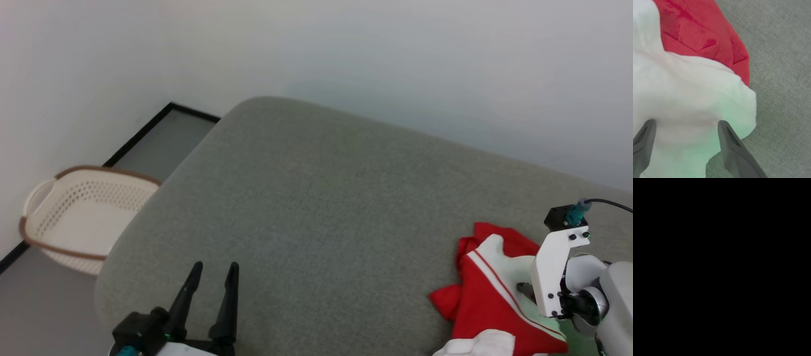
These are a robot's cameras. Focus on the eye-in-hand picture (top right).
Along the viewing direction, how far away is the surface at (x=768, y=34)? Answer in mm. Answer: 168 millimeters
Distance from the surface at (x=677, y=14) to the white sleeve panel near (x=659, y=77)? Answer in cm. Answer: 6.0 centimeters
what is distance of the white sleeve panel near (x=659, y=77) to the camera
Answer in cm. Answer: 9.3 centimeters
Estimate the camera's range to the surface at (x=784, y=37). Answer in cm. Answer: 17.3 centimeters
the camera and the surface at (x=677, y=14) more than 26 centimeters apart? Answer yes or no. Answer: No
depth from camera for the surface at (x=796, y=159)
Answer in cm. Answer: 16.3 centimeters
